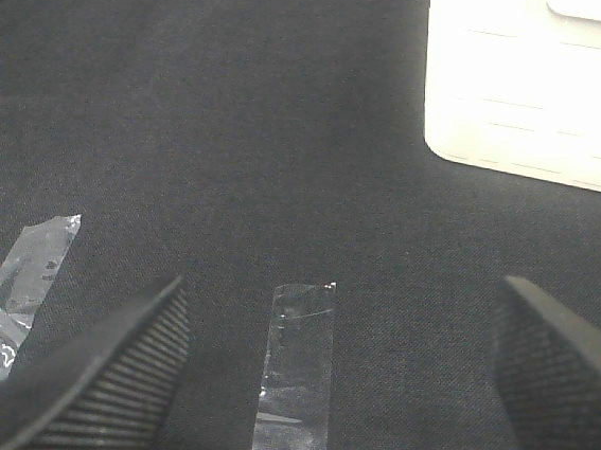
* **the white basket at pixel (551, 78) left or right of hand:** right
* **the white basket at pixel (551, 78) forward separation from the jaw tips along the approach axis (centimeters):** 25.5
